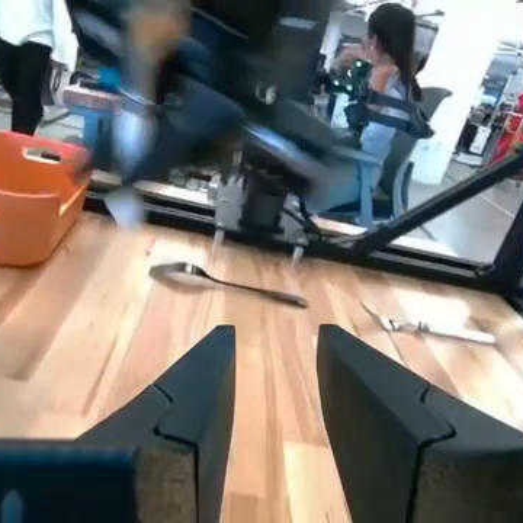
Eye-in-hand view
* **tool tip to the black spoon at x=180, y=268 along axis:** 398 millimeters
* **the black spoon at x=180, y=268 left or right of hand:** Left
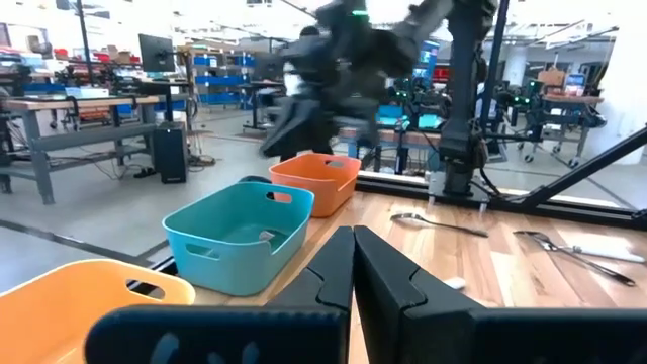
* **tool tip to the yellow bin at x=53, y=307 along axis:** 133 millimeters
* **the yellow bin at x=53, y=307 left or right of hand:** Left
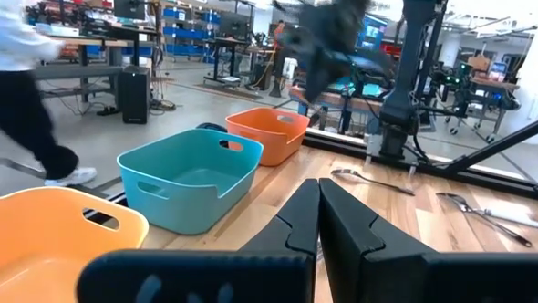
* **tool tip to the yellow bin at x=53, y=240 along axis:** 144 millimeters
* **the yellow bin at x=53, y=240 left or right of hand:** Left
